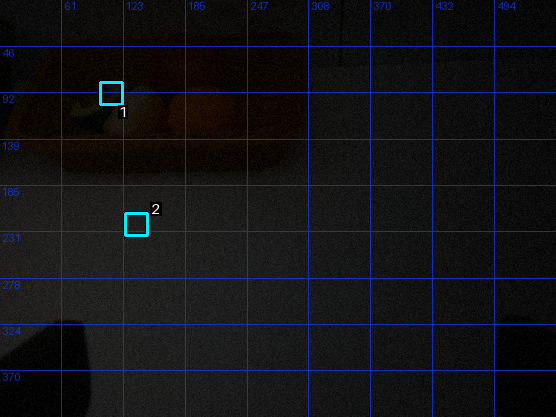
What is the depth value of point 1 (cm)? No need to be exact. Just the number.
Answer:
56
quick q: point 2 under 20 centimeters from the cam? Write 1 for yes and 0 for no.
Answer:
0
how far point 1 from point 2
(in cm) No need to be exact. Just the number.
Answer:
16
